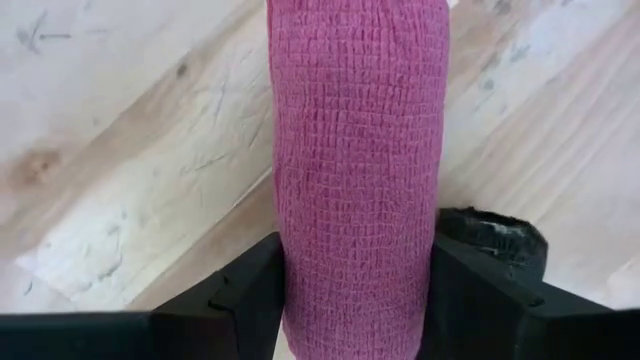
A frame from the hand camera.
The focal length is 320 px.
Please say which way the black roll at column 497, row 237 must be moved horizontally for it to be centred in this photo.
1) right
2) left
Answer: 2
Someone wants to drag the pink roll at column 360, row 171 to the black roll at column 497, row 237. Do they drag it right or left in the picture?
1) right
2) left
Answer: 1
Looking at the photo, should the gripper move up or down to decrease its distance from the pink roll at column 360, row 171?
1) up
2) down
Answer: 1
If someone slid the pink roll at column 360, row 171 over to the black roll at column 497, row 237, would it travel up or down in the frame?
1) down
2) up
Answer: 1
